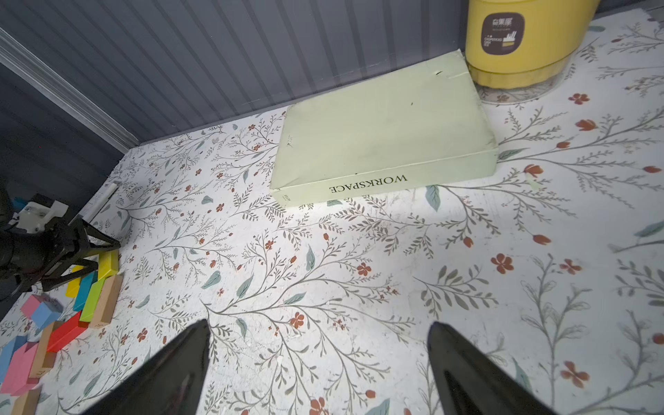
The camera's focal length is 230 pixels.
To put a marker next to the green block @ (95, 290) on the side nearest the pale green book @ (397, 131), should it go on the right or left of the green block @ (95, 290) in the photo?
right

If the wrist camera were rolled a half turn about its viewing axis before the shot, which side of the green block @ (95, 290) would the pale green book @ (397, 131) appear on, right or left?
left

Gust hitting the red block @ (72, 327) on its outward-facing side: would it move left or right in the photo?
right

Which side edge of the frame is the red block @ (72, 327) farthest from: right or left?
right

